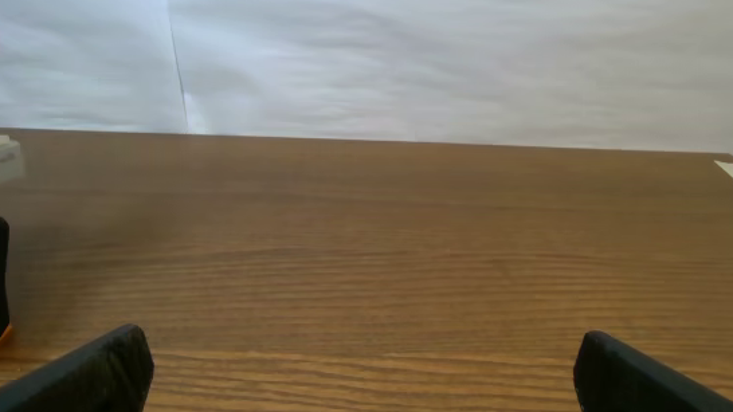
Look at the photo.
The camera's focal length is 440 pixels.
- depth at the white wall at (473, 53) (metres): 0.584
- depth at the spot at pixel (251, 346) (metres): 0.311
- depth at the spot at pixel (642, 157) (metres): 0.639
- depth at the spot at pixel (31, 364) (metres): 0.289
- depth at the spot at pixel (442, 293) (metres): 0.370
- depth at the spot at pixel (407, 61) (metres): 0.587
